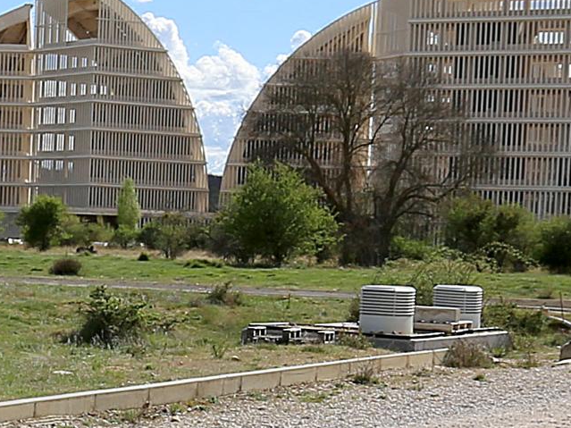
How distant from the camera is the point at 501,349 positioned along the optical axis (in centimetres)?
2230

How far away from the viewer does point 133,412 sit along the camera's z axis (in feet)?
42.1

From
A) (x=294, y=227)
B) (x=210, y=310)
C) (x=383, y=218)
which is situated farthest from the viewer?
(x=383, y=218)

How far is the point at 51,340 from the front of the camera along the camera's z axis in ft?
64.0

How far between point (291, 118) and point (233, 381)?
5261 cm

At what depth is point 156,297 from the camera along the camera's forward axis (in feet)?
97.1

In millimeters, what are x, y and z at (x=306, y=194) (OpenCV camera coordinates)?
(838, -767, 53359)

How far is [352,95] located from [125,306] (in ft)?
153

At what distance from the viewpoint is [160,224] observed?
71283 mm

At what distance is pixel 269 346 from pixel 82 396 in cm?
761

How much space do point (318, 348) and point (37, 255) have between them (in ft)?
117

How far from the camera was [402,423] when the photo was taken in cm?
1337

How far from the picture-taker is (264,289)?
36101mm

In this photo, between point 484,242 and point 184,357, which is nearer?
point 184,357

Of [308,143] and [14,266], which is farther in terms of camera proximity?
[308,143]

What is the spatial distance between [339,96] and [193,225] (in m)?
10.4

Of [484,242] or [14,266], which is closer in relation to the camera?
[14,266]

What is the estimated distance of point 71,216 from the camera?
7760 centimetres

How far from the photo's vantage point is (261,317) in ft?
86.1

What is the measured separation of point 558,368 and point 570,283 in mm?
25033

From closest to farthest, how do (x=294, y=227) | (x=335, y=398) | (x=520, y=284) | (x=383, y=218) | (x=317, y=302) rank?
(x=335, y=398) < (x=317, y=302) < (x=520, y=284) < (x=294, y=227) < (x=383, y=218)

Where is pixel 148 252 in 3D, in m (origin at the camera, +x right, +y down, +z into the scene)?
(-6.56, 1.85, 66.20)

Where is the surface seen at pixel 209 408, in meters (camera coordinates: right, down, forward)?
(-0.75, 1.93, 13.58)
